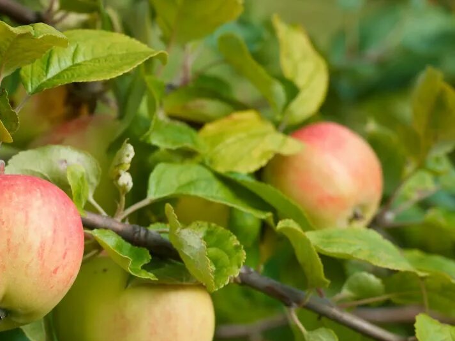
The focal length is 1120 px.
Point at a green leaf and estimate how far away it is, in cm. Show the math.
Location: (86, 60)
Opposite edges: (21, 74), (163, 52)
Span in the image = sqrt((163 - 21)**2 + (74 - 52)**2) = 144 px
True span ~ 6.3 cm
Distance from the camera = focal length * true span / span in the image = 1120 * 6.3 / 144 = 49.0 cm
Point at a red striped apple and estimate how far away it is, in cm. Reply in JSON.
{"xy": [2, 250], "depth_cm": 44.4}
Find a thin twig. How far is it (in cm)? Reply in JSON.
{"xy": [149, 242], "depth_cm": 50.1}
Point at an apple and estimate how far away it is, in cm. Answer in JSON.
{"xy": [133, 331], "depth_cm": 50.7}
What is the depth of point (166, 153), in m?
0.56
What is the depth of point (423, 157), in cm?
65.5
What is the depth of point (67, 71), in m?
0.49
